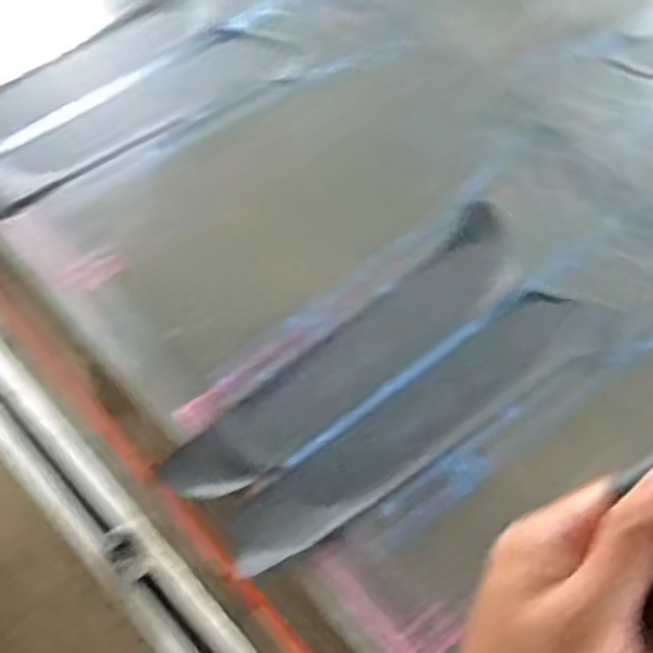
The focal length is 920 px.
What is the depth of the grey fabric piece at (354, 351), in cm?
85.3
